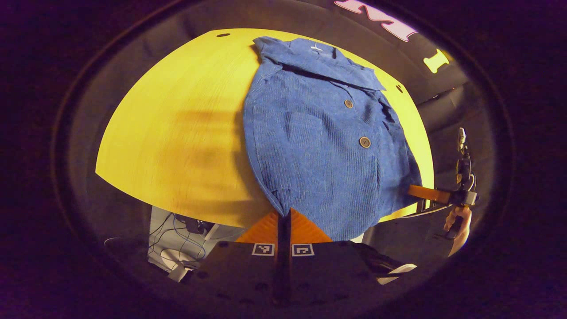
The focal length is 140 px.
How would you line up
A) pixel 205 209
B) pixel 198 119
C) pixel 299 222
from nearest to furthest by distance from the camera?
pixel 299 222
pixel 205 209
pixel 198 119

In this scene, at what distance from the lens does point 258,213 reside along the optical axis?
0.173 m

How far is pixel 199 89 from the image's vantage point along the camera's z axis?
0.206 m

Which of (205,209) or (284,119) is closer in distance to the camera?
(205,209)

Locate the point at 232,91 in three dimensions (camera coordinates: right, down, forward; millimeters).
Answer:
(-92, -147, 216)

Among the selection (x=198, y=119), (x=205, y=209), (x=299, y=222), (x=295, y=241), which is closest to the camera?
(x=295, y=241)

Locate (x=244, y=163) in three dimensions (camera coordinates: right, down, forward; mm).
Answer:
(-52, 2, 187)

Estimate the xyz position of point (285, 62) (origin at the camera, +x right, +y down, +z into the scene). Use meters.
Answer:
(0.003, -0.230, 0.221)

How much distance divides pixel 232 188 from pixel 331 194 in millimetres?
136

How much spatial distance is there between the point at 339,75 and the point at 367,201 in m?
0.311

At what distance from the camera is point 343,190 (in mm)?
193

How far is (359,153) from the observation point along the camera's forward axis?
0.210m

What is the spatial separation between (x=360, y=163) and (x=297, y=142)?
11.0cm

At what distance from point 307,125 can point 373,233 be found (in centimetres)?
136.8

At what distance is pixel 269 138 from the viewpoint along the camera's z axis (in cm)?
18.0

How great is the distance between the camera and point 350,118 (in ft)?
0.785

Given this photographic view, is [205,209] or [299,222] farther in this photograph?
[205,209]

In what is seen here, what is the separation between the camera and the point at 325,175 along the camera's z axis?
198 millimetres

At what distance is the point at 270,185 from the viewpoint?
15.5 centimetres

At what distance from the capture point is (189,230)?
0.360 meters

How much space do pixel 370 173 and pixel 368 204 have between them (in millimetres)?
58

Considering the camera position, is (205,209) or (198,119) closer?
(205,209)

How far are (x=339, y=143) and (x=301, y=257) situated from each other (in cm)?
19.6
